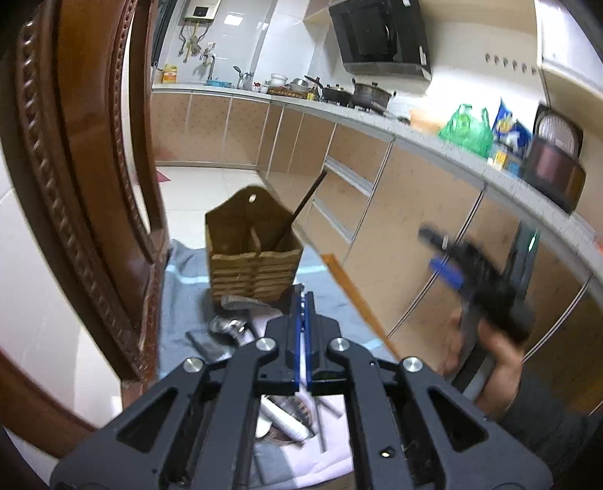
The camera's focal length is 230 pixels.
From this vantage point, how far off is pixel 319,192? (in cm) Approximately 122.1 cm.
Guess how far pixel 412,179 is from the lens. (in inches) Roughly 27.7 in from the viewpoint.
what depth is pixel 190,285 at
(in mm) The camera is 396 mm from pixel 190,285.
